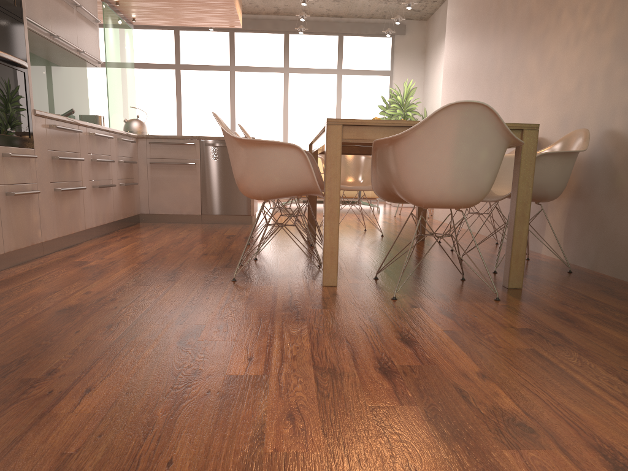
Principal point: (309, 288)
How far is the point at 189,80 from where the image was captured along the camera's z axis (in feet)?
33.6

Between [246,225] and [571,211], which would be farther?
[246,225]

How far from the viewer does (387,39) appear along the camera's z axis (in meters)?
10.3

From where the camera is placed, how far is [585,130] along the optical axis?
3.27m

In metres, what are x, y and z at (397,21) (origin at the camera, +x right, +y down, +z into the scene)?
(1.40, -4.26, 8.66)

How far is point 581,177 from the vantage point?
351 cm

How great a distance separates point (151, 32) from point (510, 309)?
32.4 ft

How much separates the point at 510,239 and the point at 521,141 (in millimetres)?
534

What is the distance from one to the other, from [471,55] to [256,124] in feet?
18.4

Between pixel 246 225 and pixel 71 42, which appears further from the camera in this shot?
pixel 246 225

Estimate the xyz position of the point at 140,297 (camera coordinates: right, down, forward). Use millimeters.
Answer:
(-756, 40, 2415)

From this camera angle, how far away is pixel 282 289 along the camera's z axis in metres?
2.64

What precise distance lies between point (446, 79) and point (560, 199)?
3.33 m

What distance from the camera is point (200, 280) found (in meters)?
2.80

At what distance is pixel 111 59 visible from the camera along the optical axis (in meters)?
7.01

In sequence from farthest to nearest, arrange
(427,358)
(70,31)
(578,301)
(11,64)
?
(70,31), (11,64), (578,301), (427,358)

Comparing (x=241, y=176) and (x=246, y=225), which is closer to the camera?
(x=241, y=176)

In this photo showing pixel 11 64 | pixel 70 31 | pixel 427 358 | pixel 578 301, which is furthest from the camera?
pixel 70 31

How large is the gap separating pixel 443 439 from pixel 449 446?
0.10ft

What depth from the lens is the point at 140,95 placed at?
10276mm

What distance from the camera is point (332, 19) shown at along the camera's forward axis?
1014cm

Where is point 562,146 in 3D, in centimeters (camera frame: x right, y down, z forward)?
(160, -90, 343)

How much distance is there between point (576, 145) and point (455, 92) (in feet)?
10.3
